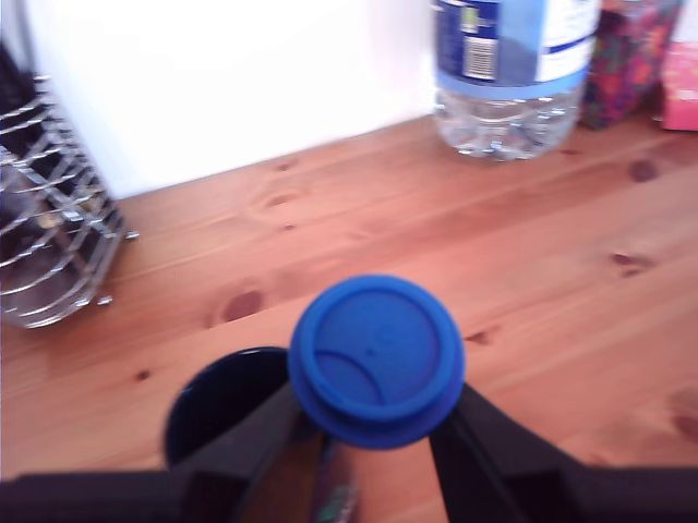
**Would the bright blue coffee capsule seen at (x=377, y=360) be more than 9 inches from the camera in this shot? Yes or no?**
no

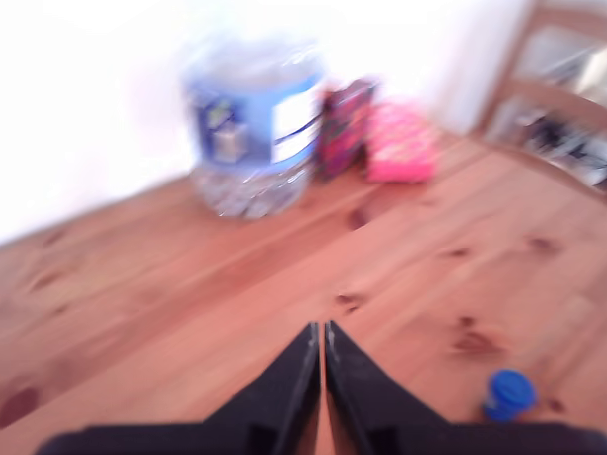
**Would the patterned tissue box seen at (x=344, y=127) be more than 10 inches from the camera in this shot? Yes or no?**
yes

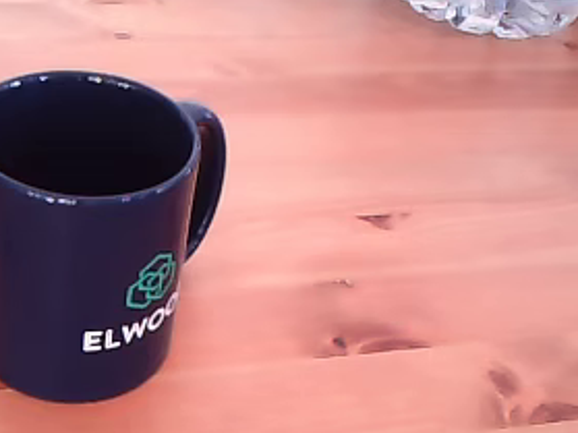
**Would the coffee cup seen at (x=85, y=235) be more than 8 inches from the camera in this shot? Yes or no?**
yes

